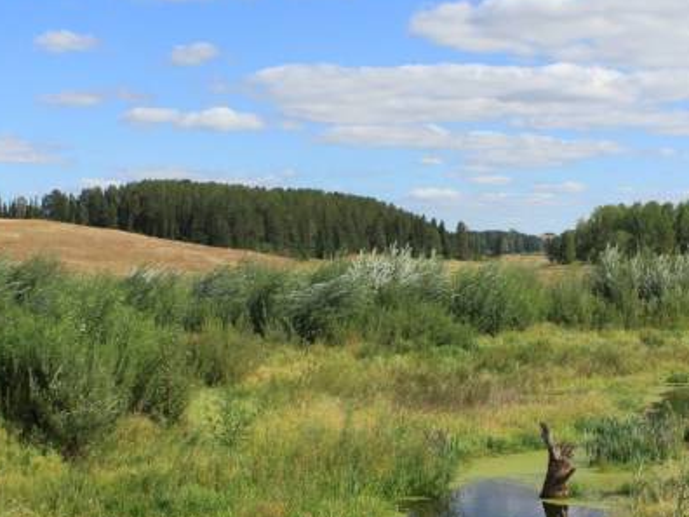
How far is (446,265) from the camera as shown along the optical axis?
1165 inches

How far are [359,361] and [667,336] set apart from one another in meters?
8.34

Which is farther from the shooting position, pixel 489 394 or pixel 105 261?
pixel 105 261

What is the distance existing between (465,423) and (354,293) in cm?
1066

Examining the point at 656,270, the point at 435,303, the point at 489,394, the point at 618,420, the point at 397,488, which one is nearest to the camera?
the point at 397,488

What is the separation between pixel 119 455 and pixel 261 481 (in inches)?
72.0

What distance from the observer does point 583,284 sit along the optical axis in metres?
32.0

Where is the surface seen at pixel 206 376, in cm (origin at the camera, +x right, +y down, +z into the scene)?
(-211, 182, 1837)

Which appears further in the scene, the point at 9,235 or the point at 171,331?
the point at 9,235

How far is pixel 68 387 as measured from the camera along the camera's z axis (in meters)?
12.5

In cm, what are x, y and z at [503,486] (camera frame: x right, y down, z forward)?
(165, 236, 1213)

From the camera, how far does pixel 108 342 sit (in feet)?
45.4

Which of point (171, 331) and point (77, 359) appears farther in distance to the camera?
point (171, 331)

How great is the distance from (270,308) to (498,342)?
4.85 meters

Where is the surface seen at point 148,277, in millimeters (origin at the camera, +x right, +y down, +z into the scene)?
(-3902, 384, 24011)

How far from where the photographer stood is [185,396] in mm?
14144

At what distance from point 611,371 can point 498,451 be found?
7407mm

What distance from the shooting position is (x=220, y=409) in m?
14.9

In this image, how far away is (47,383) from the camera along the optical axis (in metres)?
13.0

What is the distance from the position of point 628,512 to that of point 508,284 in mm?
18995

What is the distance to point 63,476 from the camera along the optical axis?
36.9 ft

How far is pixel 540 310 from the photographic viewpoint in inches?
1129

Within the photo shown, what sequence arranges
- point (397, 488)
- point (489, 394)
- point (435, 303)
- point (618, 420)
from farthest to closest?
1. point (435, 303)
2. point (489, 394)
3. point (618, 420)
4. point (397, 488)
